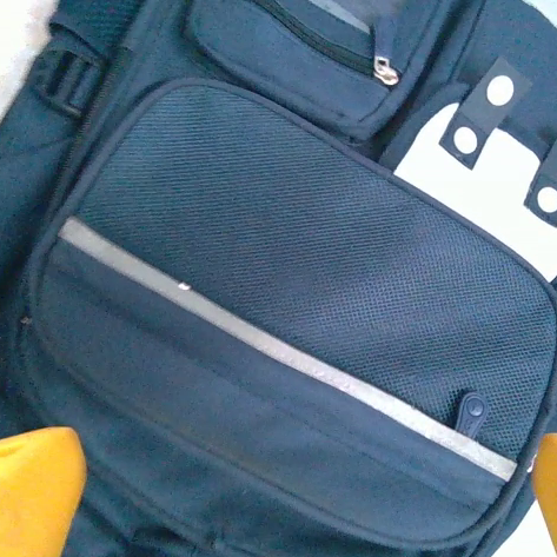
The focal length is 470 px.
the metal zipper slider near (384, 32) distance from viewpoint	0.253 m
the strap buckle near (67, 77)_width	0.031 m
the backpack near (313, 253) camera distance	0.216 m
